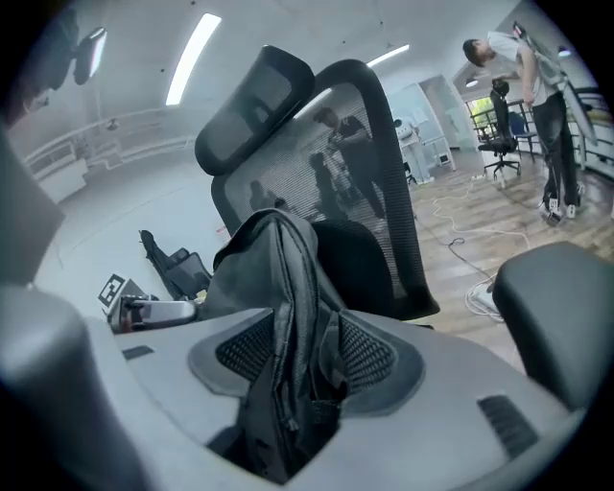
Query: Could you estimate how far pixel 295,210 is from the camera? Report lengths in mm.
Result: It's about 305mm away.
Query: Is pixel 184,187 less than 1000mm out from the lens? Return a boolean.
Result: False
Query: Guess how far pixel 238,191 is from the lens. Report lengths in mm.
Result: It's roughly 377mm from the lens.
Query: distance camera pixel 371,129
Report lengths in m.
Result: About 0.187m.
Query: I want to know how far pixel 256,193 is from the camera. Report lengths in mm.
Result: Approximately 347mm.
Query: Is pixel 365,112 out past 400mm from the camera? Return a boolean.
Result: False
